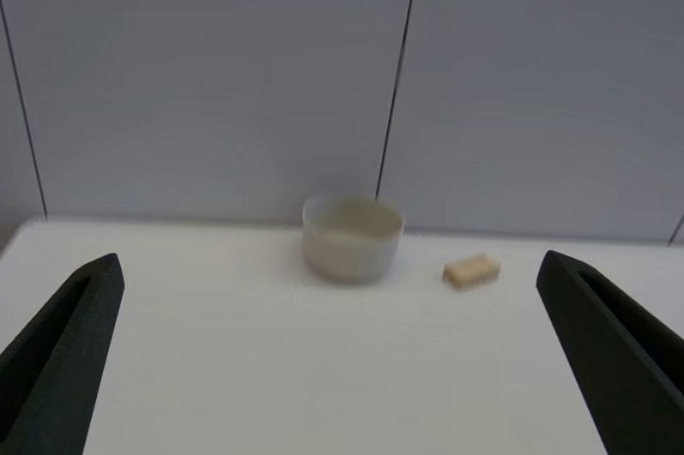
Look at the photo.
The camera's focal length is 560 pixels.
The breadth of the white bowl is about 0.100 metres.
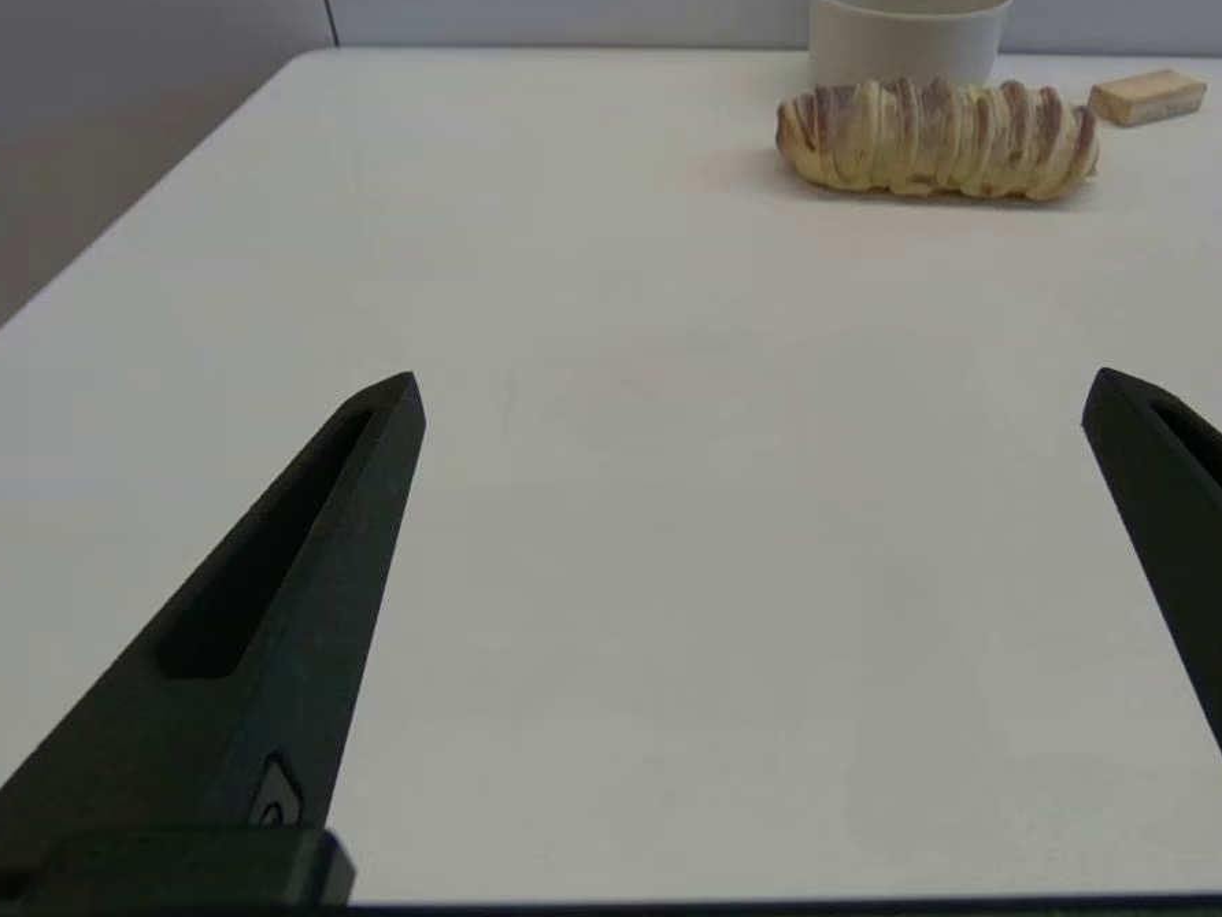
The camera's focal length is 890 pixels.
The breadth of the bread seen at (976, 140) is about 0.051 metres.
